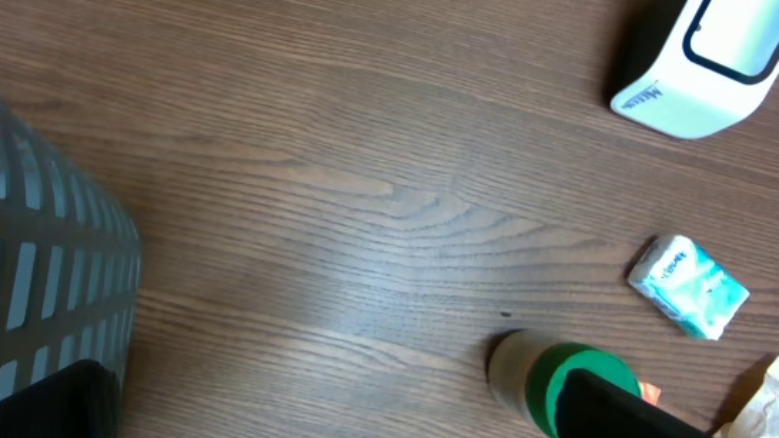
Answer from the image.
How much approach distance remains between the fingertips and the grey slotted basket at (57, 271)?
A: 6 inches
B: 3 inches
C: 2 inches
B
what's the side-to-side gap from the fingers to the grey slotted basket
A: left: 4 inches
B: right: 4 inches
A
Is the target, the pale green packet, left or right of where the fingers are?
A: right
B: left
A
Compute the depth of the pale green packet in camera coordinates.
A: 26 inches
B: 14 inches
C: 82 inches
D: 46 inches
B
